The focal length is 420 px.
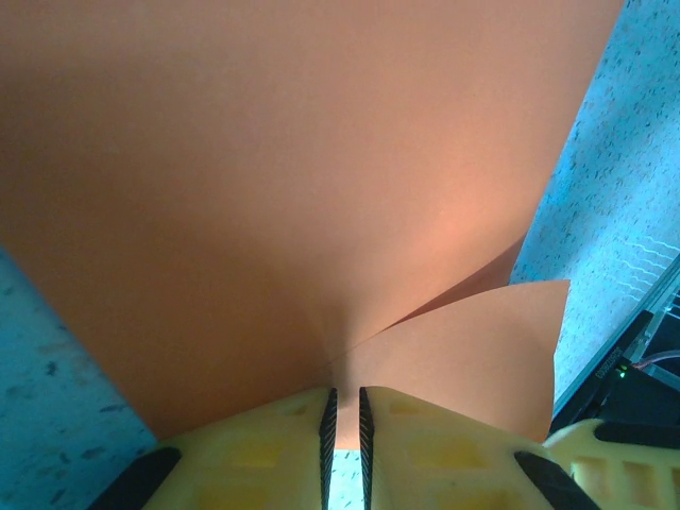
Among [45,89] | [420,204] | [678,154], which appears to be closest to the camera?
[45,89]

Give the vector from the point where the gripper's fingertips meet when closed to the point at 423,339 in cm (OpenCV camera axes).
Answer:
(2.0, -1.2, 1.4)

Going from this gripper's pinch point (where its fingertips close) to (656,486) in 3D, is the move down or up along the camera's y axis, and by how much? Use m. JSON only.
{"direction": "down", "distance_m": 0.029}

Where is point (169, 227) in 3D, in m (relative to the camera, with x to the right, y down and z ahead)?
(-0.021, -0.003, 0.051)

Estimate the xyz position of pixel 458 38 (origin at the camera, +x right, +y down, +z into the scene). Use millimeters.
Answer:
(20, -37, 70)

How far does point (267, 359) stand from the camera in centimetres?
7.4

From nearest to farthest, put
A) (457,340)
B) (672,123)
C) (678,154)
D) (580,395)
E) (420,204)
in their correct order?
(420,204), (457,340), (672,123), (678,154), (580,395)

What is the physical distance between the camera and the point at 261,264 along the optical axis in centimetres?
6.4

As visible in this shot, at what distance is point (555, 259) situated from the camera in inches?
6.34

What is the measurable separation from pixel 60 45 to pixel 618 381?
0.465 metres

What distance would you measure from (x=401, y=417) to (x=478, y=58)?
6.7 centimetres

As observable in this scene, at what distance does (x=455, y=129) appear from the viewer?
8.1cm

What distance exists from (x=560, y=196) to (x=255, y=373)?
11.5 centimetres

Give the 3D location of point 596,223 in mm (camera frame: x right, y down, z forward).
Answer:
(112, -13, 178)

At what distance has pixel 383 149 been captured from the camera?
2.76 inches

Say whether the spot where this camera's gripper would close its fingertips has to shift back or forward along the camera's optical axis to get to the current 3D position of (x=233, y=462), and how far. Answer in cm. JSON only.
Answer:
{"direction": "back", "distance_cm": 3.3}

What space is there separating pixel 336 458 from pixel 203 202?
86mm

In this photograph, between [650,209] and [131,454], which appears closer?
[131,454]

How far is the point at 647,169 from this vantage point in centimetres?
19.6

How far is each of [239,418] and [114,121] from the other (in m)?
0.053

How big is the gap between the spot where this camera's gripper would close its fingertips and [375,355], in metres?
0.013

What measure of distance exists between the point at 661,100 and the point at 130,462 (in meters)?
0.212

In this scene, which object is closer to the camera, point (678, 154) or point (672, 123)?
point (672, 123)

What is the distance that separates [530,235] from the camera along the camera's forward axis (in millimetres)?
133

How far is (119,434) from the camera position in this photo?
6.0 cm

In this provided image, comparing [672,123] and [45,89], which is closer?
[45,89]

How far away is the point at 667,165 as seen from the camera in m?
0.221
